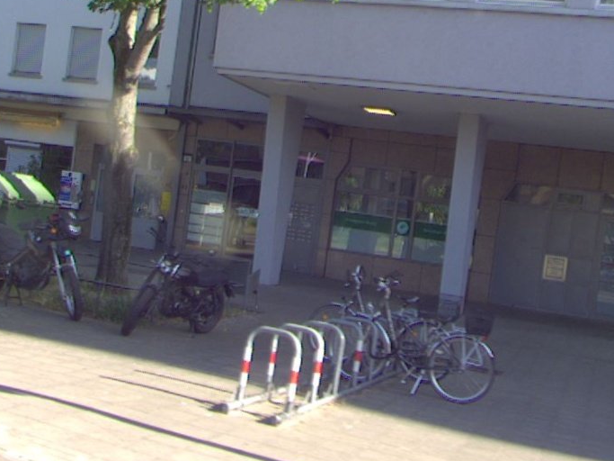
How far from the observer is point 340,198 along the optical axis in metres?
25.5

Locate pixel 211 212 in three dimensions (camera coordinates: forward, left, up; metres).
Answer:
(25.00, 2.67, 0.49)

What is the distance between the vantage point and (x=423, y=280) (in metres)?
22.8

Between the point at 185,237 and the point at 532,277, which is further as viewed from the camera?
the point at 185,237

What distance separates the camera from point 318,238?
23694mm

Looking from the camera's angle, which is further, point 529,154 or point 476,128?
point 529,154

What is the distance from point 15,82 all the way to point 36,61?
0.89 m

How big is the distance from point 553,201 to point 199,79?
10.2 m

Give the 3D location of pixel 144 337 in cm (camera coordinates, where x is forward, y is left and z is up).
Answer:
(1059, 193, -122)

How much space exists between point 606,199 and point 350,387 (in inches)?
696

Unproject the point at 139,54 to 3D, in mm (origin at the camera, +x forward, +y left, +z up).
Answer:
(13356, 2500, 2524)

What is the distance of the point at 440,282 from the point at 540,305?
2.57 m

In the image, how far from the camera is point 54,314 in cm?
1134

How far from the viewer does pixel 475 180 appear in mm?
18045

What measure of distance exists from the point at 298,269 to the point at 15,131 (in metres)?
9.93

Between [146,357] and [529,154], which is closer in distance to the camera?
[146,357]

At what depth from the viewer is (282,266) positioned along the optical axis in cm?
2007

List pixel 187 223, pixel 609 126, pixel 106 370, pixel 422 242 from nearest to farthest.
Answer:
pixel 106 370 → pixel 609 126 → pixel 422 242 → pixel 187 223

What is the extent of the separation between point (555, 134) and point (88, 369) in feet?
45.2

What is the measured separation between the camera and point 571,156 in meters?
21.5

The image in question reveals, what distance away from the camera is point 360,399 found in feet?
27.9

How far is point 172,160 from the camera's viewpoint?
25299mm

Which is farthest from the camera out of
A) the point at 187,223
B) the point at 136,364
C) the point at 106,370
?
the point at 187,223
